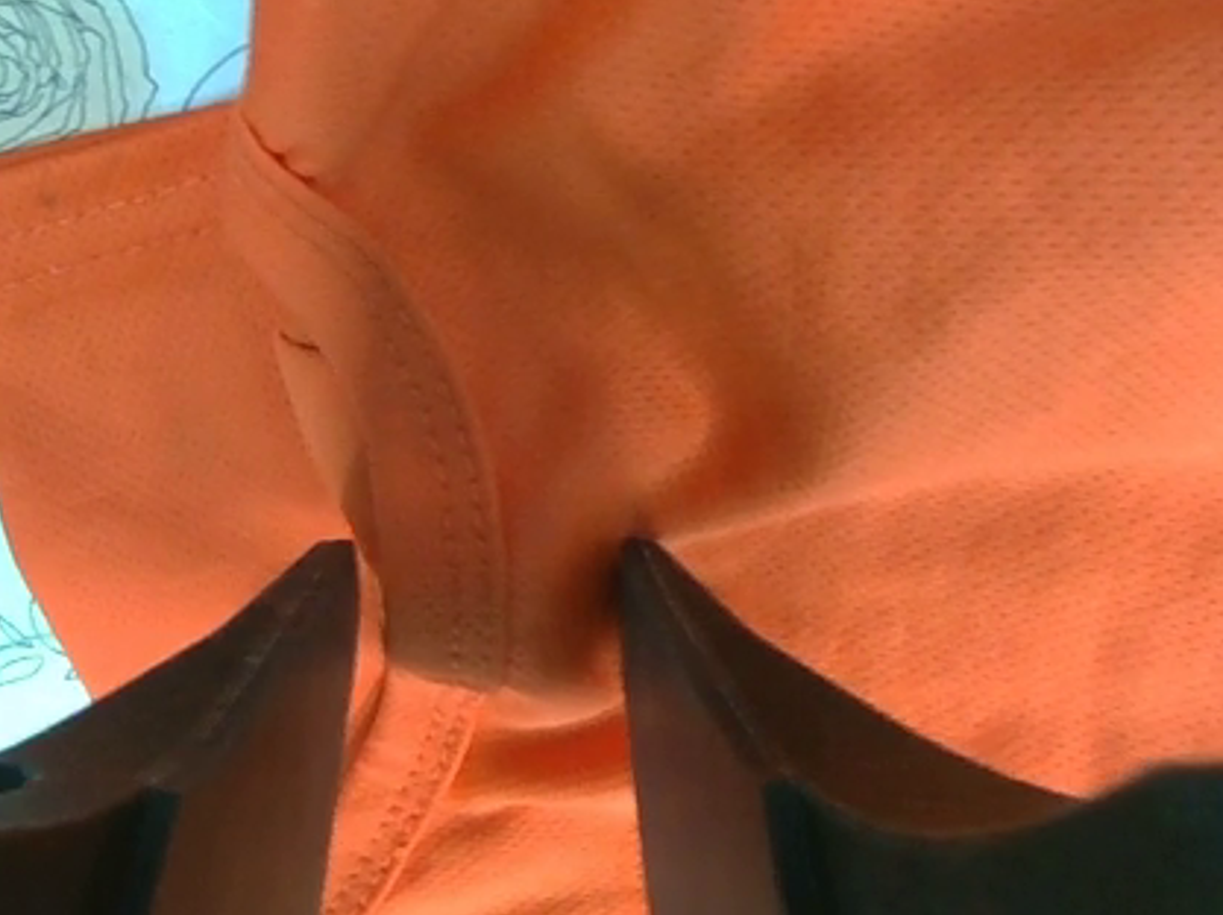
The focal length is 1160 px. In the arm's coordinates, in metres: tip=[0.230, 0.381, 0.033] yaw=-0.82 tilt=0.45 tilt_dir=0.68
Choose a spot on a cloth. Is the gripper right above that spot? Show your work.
Cloth: pixel (837, 148)
Where the gripper would land: (486, 565)
Error right in the picture ≈ 0.037 m
Error up in the picture ≈ 0.056 m
Picture right, in the arm's axes = (cos(yaw), sin(yaw)) = (cos(-0.82), sin(-0.82)) = (0.682, -0.731)
Picture up, in the arm's axes = (-sin(yaw), cos(yaw)) = (0.731, 0.682)
Move = error right * picture right + error up * picture up = 0.037 * (0.682, -0.731) + 0.056 * (0.731, 0.682) = (0.066, 0.011) m
New position = tip + move = (0.230, 0.381) + (0.066, 0.011) = (0.296, 0.392) m
Distance to move = sqrt(0.066^2 + 0.011^2) = 0.067 m
Lined up (within 0.02 m)? 0.067 >= 0.02, so no
